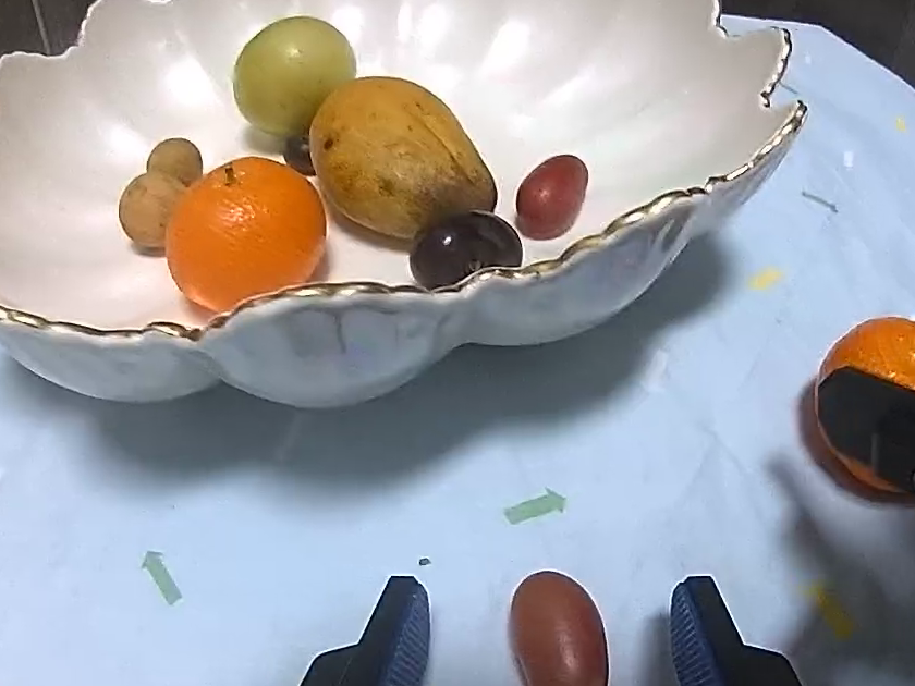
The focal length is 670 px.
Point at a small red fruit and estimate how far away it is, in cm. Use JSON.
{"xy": [558, 647], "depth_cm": 12.0}
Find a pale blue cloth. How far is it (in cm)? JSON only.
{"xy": [46, 554], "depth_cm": 13.1}
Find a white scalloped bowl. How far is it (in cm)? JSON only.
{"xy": [340, 369], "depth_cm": 11.3}
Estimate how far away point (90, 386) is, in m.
0.114
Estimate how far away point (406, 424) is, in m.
0.164
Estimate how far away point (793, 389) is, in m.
0.177
